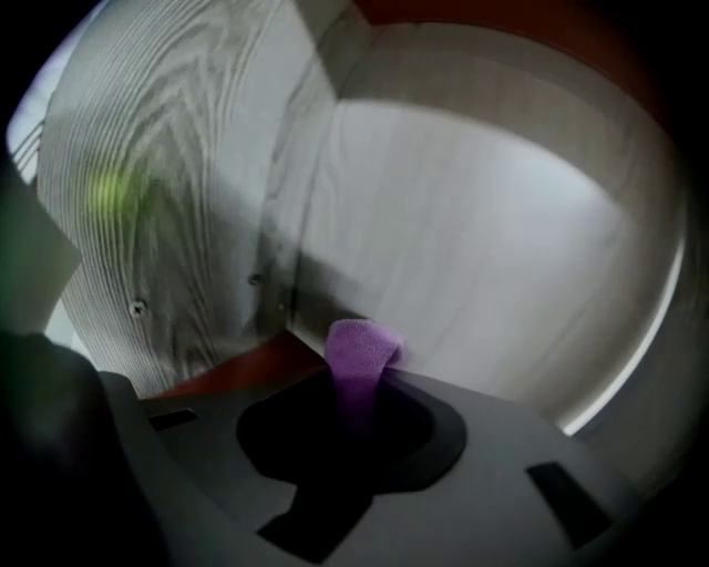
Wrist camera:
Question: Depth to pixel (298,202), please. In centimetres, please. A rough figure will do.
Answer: Approx. 10 centimetres

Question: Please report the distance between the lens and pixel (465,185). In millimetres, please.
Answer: Approx. 63 millimetres

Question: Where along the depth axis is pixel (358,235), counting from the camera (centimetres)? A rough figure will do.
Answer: Approx. 10 centimetres

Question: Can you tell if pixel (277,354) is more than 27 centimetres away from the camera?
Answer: No

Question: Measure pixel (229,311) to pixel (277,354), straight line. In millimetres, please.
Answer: Approx. 51 millimetres

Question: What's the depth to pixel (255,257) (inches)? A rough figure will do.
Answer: Approx. 4 inches

